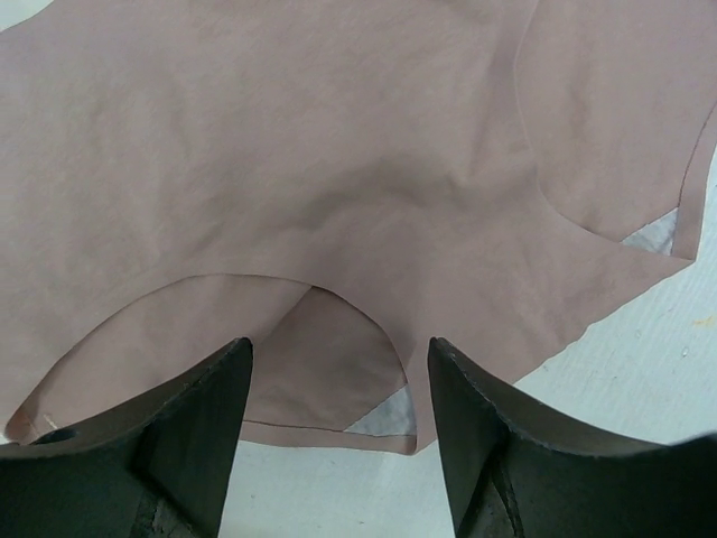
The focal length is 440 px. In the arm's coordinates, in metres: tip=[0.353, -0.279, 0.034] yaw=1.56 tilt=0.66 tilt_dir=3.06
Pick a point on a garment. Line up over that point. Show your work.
Garment: at (315, 182)
Going straight down, the gripper lands at: (340, 327)
Gap right in the image ≈ -0.010 m
Gap up in the image ≈ 0.054 m
Image right, in the arm's axes = (cos(yaw), sin(yaw)) = (cos(1.56), sin(1.56)) = (0.011, 1.000)
Image up, in the arm's axes = (-sin(yaw), cos(yaw)) = (-1.000, 0.011)
Move = gap right * image right + gap up * image up = -0.010 * (0.011, 1.000) + 0.054 * (-1.000, 0.011) = (-0.054, -0.009) m
New position = tip + move = (0.353, -0.279) + (-0.054, -0.009) = (0.299, -0.288) m
Distance to move = sqrt((-0.054)^2 + (-0.009)^2) = 0.055 m
Lined up to begin with (within 0.02 m)? 0.055 >= 0.02, so no
